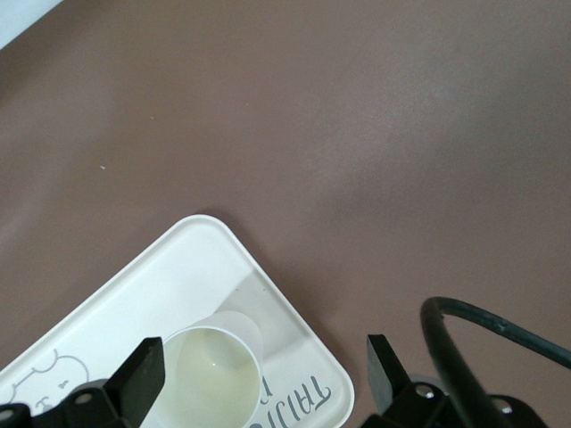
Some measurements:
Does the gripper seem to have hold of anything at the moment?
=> No, it doesn't appear to be holding anything.
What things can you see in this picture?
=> A white cup on a white tray, a brown surface, black gripper fingers and a black cable.
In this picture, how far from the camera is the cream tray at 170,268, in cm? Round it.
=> 31
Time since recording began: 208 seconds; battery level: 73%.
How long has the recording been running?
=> The recording has been running for 208 seconds.
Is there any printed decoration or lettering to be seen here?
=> Yes, the tray has dark lettering and a simple line drawing of a face near its left side.
